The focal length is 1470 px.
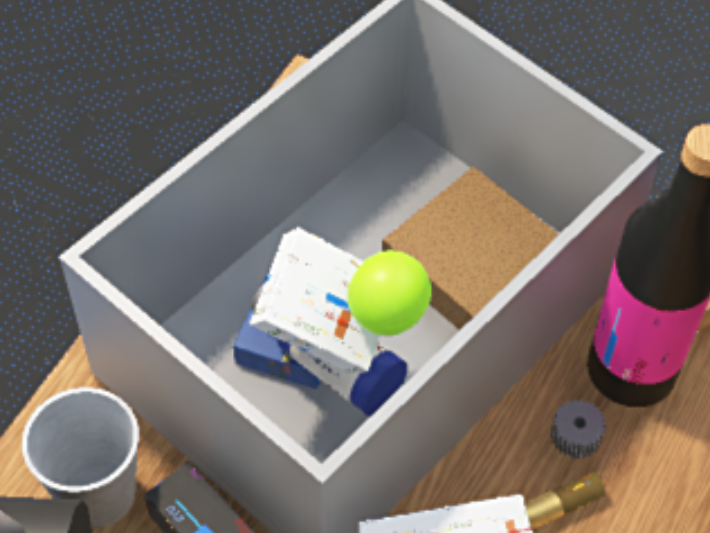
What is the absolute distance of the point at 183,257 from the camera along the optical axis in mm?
1190

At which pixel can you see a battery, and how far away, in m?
(565, 500), 1.130 m

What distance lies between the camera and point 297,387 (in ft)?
3.94

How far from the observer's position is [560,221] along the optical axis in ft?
4.19

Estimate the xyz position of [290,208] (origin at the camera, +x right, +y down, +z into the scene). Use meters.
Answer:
(-0.056, -0.051, 1.287)

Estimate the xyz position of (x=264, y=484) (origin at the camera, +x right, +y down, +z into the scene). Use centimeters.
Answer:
(-6.6, 15.7, 106.8)

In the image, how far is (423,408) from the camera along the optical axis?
3.439 ft

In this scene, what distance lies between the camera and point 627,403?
3.917ft

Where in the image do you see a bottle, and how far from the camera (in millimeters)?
[661,279], 1043 millimeters

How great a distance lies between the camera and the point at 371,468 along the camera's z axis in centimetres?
104.0

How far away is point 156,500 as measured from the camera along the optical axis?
3.628 feet

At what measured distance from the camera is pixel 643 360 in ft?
3.72

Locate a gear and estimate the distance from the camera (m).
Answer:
(578, 428), 1.161 m
